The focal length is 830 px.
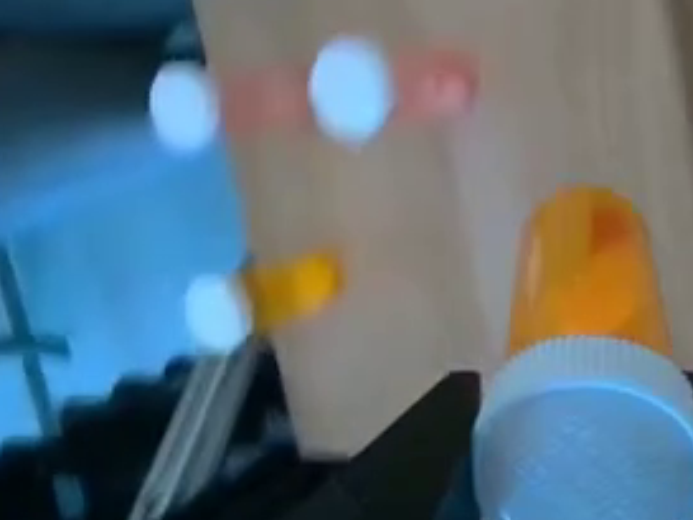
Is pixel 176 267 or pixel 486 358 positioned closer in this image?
pixel 486 358

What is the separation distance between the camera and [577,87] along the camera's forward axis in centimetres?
25.4

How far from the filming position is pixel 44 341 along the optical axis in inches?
78.18

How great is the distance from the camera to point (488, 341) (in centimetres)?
29.9

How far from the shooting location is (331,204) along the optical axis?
328 millimetres

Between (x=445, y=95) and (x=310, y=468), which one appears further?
(x=310, y=468)

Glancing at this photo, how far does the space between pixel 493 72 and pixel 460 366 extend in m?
0.110

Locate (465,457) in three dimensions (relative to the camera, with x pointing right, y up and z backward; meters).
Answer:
(0.012, -0.019, -0.079)

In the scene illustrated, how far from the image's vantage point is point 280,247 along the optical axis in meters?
0.348

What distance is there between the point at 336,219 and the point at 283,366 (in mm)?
74

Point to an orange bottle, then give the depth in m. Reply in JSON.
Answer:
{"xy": [587, 303], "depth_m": 0.101}

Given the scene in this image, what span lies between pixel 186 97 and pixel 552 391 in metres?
0.215

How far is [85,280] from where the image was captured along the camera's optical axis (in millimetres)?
1838

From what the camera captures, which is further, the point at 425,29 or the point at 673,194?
the point at 425,29

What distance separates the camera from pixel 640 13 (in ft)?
0.772

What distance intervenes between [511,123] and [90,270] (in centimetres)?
164.8

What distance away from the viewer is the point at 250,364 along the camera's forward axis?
37.4 centimetres

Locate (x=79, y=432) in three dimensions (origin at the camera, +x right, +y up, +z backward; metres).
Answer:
(-0.160, -0.107, -0.548)
